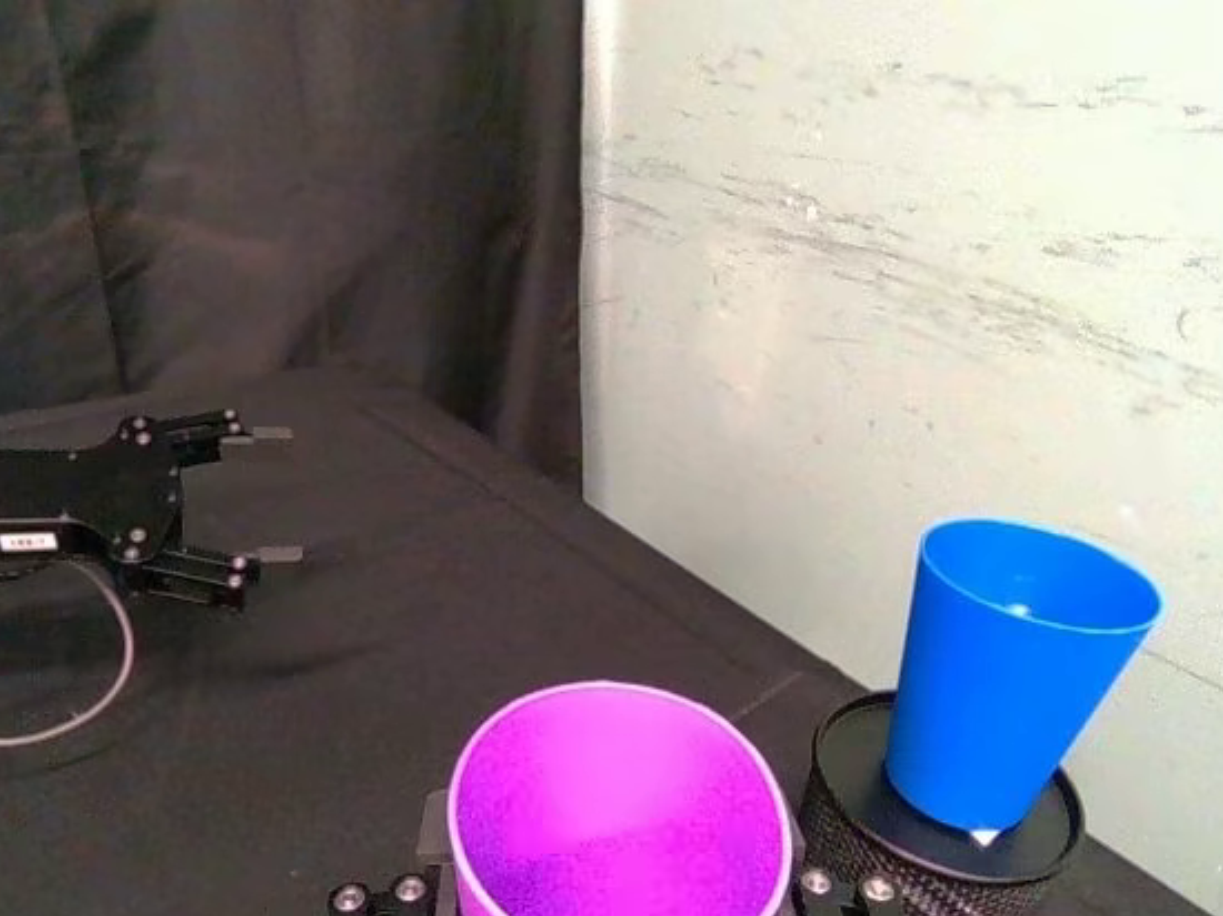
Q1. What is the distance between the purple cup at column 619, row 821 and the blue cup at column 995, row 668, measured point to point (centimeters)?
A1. roughly 12.7 centimeters

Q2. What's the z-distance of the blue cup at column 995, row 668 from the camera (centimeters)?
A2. That's 23.3 centimeters.

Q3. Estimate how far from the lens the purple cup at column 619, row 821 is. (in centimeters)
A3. 16.8 centimeters or so.

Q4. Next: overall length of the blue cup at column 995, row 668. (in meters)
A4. 0.093 meters or so.

